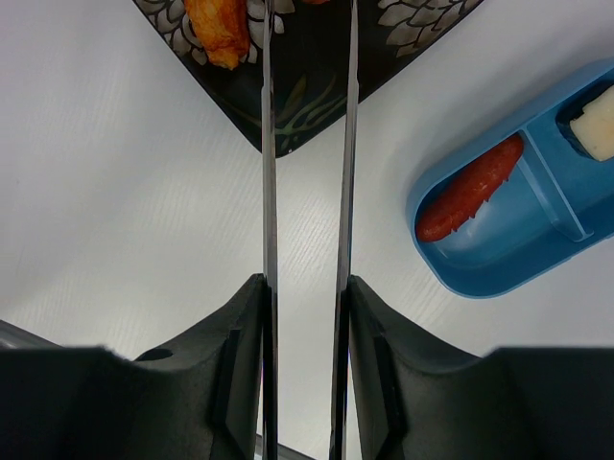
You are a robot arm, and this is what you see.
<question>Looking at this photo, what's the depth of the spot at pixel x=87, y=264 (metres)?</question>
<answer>0.341 metres from the camera.</answer>
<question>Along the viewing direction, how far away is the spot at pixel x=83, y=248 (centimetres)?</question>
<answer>Depth: 33.6 centimetres.</answer>
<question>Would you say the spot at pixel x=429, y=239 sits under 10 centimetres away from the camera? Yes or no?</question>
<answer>no</answer>
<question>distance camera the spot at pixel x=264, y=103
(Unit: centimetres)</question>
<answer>26.3 centimetres from the camera.</answer>
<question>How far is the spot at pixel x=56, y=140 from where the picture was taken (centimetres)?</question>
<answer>It's roughly 30.2 centimetres from the lens.</answer>
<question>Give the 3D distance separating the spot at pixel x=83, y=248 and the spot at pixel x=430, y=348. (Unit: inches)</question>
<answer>Roughly 13.6 inches.</answer>
